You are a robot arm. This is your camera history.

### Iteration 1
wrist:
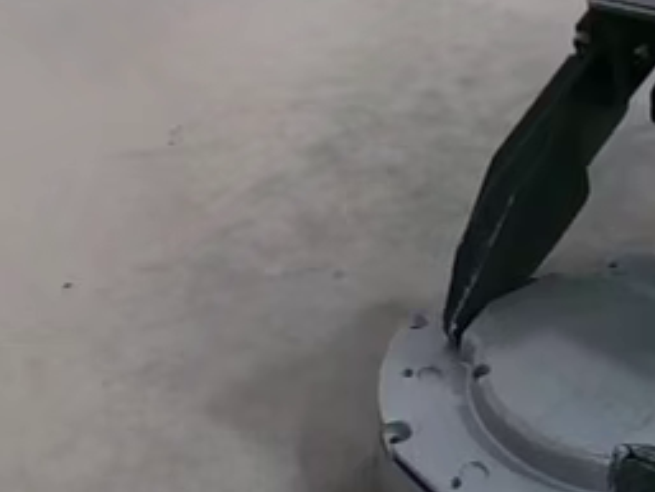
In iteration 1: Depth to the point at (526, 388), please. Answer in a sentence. The point at (526, 388) is at a depth of 20.7 centimetres.
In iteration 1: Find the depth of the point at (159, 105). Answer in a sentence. From the lens, the point at (159, 105) is about 37.8 centimetres away.

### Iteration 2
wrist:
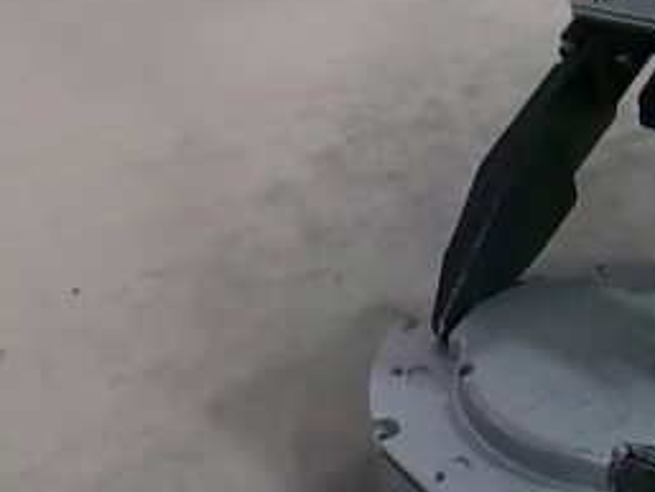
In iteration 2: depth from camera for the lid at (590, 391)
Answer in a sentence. The z-distance from the camera to the lid at (590, 391) is 20.2 centimetres.
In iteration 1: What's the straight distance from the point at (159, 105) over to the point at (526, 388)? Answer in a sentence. In the real scene, the point at (159, 105) and the point at (526, 388) are separated by 21.5 centimetres, point to point.
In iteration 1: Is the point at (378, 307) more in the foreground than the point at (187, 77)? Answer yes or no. yes
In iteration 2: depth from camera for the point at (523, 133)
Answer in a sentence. The point at (523, 133) has a depth from the camera of 23.6 centimetres.
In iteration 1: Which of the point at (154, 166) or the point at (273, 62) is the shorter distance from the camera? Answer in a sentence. Of the point at (154, 166) and the point at (273, 62), the lower depth value goes to the point at (154, 166).
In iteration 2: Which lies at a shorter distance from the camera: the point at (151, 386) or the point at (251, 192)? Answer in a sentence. In the comparison between the point at (151, 386) and the point at (251, 192), the closer to the camera is the point at (151, 386).
